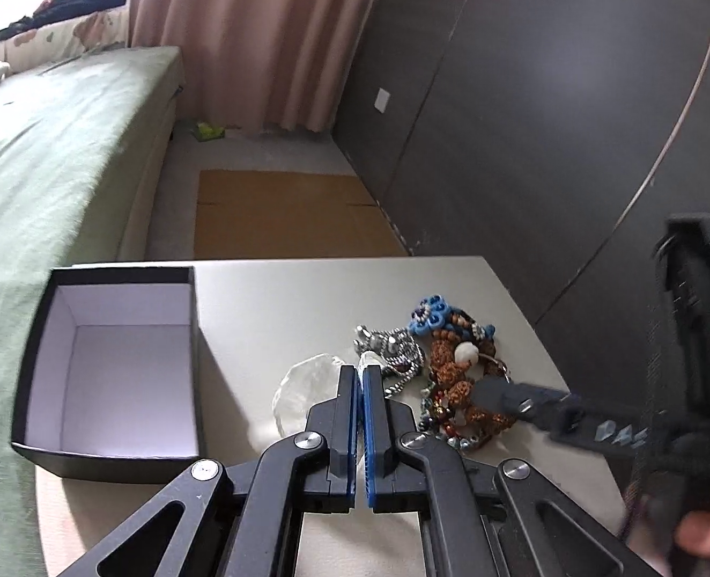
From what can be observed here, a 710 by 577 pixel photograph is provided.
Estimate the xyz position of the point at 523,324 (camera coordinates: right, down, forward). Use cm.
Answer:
(17.7, 3.8, 31.4)

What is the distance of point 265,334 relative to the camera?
0.757ft

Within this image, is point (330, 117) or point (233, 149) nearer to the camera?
point (233, 149)

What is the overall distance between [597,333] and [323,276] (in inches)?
21.99

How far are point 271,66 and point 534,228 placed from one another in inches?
47.81

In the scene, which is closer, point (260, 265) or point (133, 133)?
point (260, 265)

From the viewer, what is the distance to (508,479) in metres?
0.061

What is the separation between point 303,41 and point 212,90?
452mm

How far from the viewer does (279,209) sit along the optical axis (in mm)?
1074

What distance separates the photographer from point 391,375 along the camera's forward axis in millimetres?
231

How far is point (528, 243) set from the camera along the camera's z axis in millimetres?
664

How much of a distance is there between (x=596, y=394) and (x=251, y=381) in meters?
0.647

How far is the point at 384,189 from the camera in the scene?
1207 millimetres

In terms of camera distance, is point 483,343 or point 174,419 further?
point 483,343

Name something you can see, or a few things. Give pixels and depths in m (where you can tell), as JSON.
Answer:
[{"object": "sheer white pouch", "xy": [307, 389]}, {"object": "green bed", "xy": [34, 174]}, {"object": "silver chain", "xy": [392, 345]}, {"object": "open black box", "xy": [113, 367], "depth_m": 0.168}]

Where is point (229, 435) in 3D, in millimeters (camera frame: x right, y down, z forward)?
(-75, 87, 173)

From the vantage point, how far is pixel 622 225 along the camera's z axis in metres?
0.452

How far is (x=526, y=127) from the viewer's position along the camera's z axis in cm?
61.8
